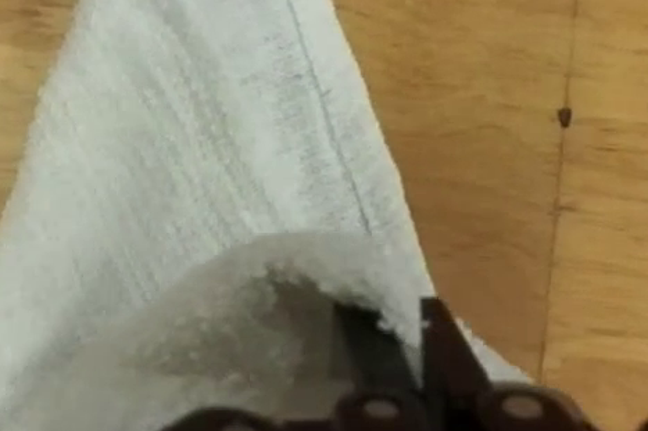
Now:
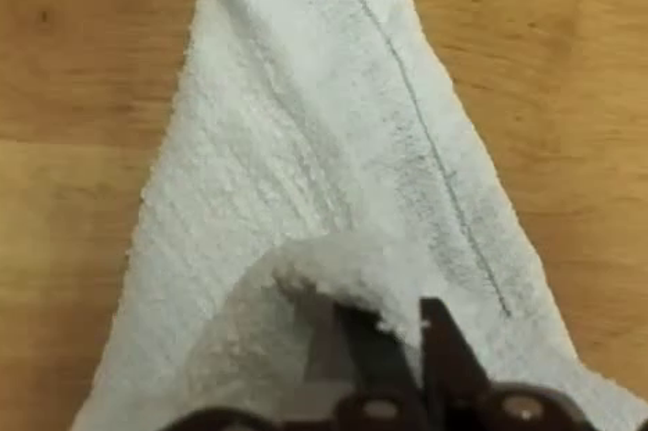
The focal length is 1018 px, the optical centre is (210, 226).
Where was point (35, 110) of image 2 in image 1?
out of view
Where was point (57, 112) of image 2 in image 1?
out of view
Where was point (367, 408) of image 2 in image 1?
on the gripper
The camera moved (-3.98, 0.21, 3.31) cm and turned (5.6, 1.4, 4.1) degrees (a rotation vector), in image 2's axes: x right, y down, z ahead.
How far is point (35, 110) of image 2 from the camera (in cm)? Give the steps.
In image 1: out of view, so can't triangulate
Depth ≈ 25.7 cm
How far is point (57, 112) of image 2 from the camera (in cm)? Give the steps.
In image 1: out of view, so can't triangulate
Depth ≈ 25.8 cm
